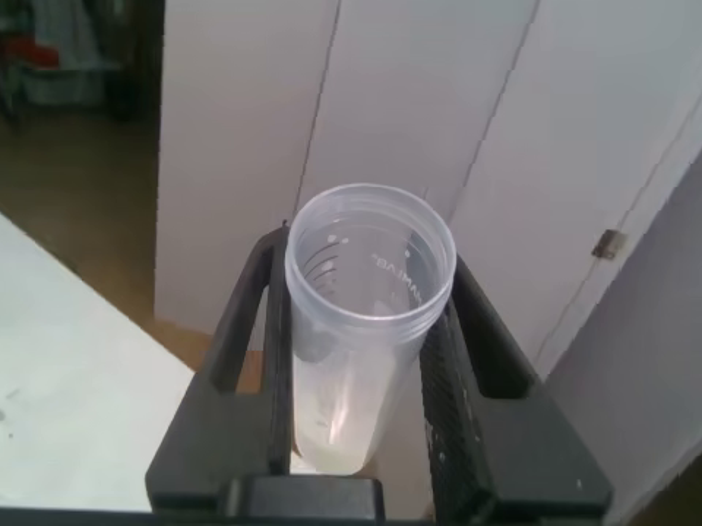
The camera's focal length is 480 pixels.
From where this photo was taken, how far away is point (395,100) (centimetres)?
102.1 cm, roughly.

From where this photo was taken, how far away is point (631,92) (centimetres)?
65.1 cm, roughly.

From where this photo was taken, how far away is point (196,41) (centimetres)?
110.3 cm, roughly.

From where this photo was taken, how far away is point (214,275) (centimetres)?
145.3 cm, roughly.

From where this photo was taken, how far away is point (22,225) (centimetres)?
195.1 cm, roughly.

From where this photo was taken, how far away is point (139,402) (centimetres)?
46.6 cm, roughly.

